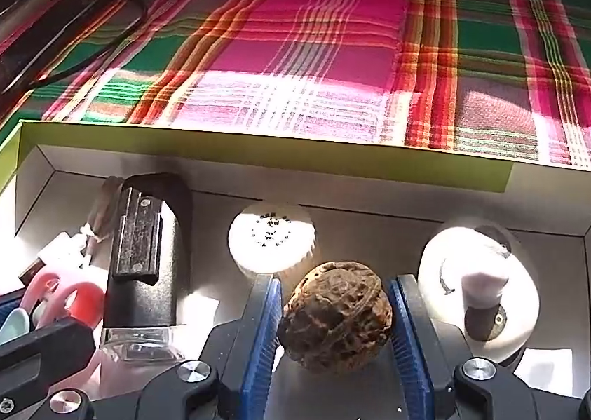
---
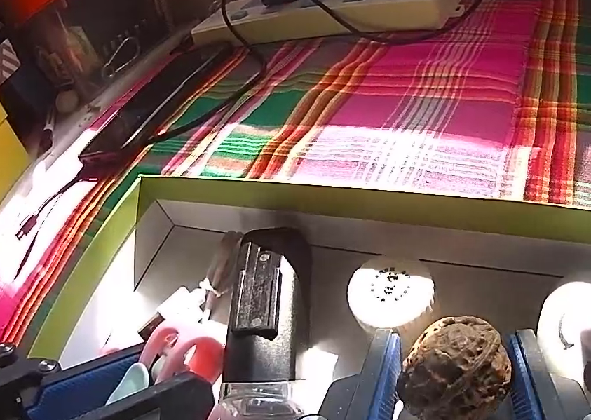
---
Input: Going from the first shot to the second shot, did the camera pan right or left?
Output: left
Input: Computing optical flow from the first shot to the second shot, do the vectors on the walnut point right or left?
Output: right
